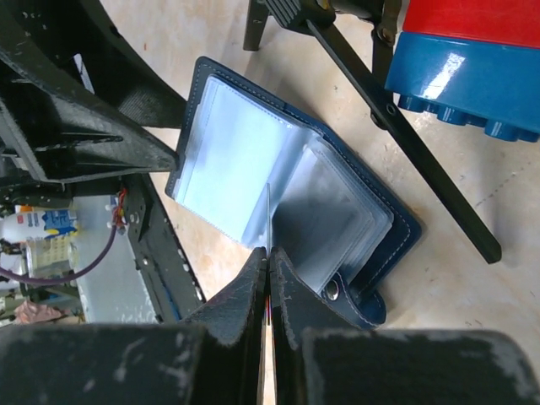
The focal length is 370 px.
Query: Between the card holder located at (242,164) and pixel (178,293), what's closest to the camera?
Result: card holder located at (242,164)
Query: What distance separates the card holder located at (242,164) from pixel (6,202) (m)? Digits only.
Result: 0.325
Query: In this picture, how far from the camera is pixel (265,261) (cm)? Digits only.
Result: 12.5
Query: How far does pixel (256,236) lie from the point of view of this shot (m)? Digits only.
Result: 0.235
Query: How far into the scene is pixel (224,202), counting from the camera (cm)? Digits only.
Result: 23.6
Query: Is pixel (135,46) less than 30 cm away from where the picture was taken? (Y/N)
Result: N
